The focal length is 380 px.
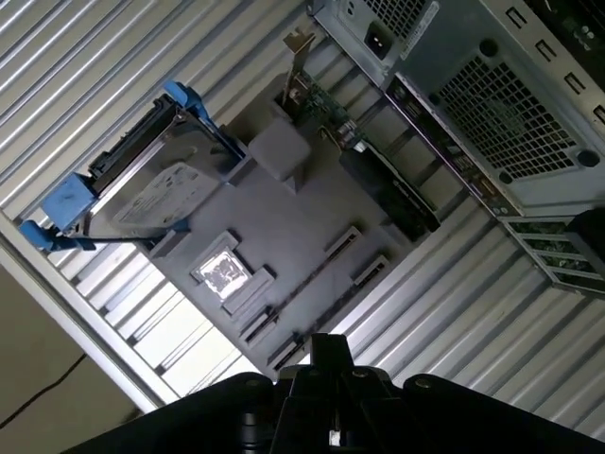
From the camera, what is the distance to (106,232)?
0.238 metres

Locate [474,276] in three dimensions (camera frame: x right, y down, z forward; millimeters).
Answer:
(164, 44, 357)

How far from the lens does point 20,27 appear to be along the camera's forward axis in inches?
13.91

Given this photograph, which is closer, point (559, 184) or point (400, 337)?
point (559, 184)

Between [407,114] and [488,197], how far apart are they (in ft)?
0.335

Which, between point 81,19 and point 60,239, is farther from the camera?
point 81,19

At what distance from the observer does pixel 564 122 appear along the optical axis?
0.647ft

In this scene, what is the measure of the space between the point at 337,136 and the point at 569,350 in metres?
0.307

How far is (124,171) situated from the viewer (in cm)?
20.3

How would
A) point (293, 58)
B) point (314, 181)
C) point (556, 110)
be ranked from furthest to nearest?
point (314, 181)
point (293, 58)
point (556, 110)

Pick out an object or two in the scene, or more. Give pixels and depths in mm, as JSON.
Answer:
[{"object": "hard drive", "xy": [155, 195], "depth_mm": 252}, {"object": "processor chip", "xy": [222, 272], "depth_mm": 340}, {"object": "grey holder tray", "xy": [284, 207], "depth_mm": 349}]

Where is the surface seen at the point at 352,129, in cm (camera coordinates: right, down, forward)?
(3.7, -7.7, 28.2)

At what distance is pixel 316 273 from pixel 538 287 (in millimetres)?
216

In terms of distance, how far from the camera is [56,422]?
1187 mm

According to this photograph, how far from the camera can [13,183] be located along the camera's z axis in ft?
1.171

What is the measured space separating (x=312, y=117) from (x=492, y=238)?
8.10 inches

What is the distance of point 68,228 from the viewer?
0.666ft

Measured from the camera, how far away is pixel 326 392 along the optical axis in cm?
9.7
